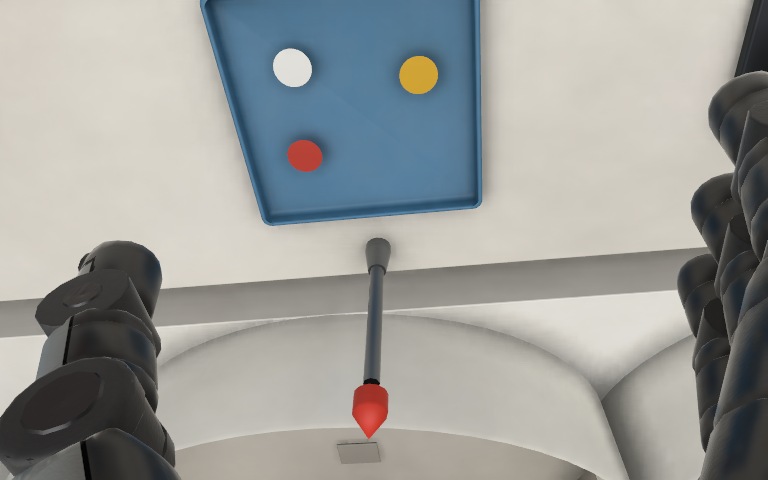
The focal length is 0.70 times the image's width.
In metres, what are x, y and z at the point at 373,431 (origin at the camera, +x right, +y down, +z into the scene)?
(-0.007, 0.122, 0.344)

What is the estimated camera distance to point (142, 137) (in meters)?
0.447

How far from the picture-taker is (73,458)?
0.254 feet

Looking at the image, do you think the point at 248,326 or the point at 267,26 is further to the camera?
the point at 248,326

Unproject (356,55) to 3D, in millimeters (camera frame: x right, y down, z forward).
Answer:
(-20, -136, 400)

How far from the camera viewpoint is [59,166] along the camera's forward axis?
0.464 metres

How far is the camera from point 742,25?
0.387m

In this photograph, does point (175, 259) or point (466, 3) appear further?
point (175, 259)

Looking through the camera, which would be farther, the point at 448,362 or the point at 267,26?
the point at 448,362

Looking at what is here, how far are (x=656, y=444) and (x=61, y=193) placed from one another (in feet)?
1.984

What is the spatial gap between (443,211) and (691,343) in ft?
0.995

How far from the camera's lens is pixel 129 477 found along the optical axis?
0.076 meters

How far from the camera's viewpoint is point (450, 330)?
0.547 metres

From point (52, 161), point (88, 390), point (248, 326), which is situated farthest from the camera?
point (248, 326)

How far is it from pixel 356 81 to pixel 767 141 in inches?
13.73

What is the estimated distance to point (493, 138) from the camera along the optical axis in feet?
1.447

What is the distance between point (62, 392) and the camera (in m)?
0.090

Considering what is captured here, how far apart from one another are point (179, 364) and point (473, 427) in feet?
1.043

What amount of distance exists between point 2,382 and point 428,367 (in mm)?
504

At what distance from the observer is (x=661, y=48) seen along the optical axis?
39.7 centimetres

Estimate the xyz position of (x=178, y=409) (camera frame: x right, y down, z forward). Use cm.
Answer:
(-19.4, 16.0, 51.3)

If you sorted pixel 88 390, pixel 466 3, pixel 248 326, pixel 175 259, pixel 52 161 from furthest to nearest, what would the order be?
pixel 248 326 → pixel 175 259 → pixel 52 161 → pixel 466 3 → pixel 88 390

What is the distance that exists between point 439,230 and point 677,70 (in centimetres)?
22.5
